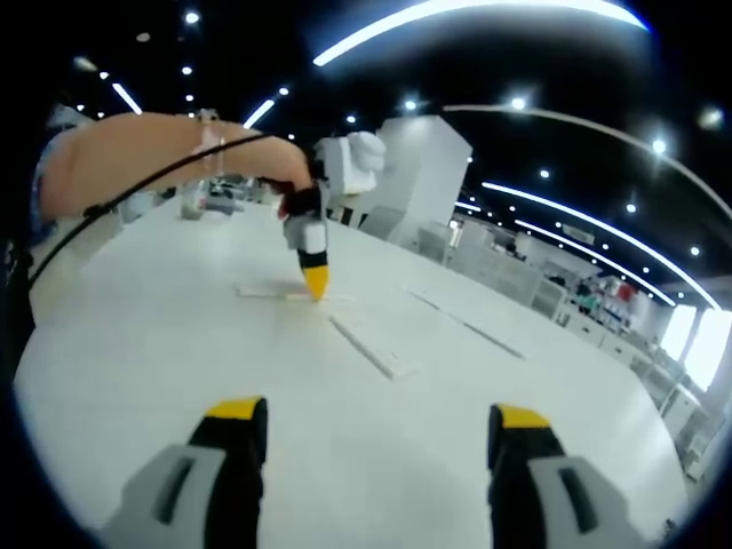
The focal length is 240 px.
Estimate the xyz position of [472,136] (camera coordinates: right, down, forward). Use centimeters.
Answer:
(151.9, -239.2, 294.0)

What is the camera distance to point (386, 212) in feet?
5.871

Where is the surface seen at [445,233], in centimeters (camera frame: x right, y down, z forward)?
(72.1, -58.2, 233.4)

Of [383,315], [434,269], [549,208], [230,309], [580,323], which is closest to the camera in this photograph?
[230,309]

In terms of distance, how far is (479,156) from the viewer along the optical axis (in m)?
3.443

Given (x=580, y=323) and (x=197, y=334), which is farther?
(x=580, y=323)

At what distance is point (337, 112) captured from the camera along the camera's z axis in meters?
3.224

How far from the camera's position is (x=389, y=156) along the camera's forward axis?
2972 mm

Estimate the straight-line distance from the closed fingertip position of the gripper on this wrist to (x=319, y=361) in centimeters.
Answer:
7.3

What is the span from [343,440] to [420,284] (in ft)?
1.551

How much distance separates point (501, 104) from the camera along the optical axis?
1.803 metres

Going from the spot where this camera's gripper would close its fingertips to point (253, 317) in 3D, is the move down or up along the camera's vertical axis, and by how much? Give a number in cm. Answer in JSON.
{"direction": "up", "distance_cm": 3.1}

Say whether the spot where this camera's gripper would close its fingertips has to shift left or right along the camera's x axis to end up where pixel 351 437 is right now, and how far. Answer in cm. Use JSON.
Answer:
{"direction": "left", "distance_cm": 2.4}

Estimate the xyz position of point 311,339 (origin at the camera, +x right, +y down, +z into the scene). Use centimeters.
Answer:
(-5.5, 4.2, 20.3)

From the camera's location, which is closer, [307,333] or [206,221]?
[307,333]

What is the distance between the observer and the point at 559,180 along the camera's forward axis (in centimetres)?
285.4

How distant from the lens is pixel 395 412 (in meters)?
0.148

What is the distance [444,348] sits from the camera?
0.890 ft

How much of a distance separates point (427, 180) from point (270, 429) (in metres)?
3.171

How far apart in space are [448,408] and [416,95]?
3.510m

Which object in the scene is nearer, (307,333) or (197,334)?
(197,334)

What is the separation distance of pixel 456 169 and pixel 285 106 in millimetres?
3138

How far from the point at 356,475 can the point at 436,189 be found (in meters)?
3.341

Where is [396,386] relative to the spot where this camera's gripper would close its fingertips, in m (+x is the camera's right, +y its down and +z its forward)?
(0.006, 0.019, 0.050)

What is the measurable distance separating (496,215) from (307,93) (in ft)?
15.047

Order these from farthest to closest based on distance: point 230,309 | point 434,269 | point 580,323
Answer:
1. point 580,323
2. point 434,269
3. point 230,309

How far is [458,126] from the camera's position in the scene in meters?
2.752
